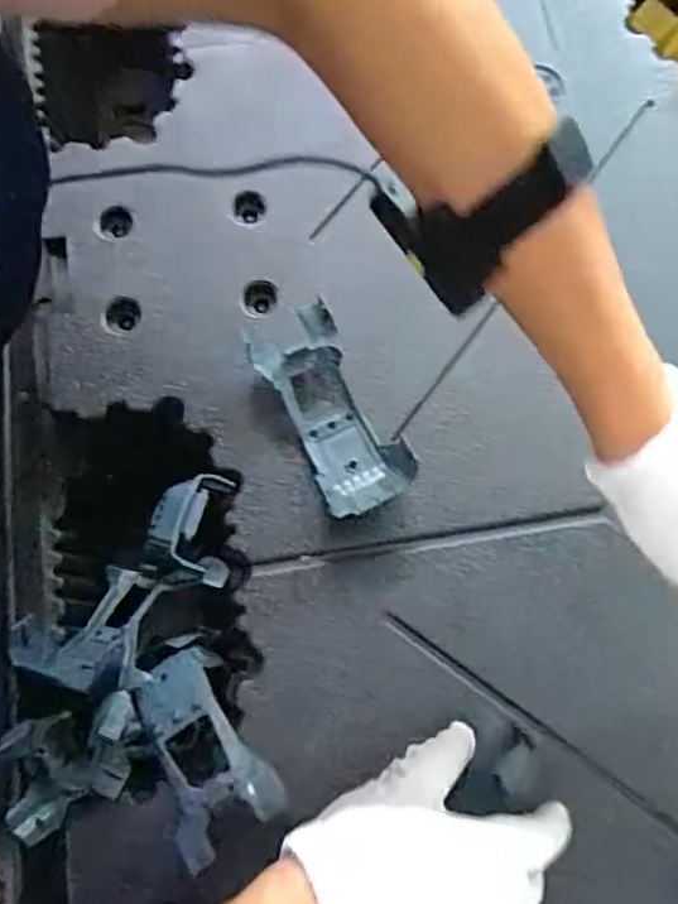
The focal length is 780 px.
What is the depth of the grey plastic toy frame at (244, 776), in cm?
43.3
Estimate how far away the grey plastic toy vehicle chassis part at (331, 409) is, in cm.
48.9
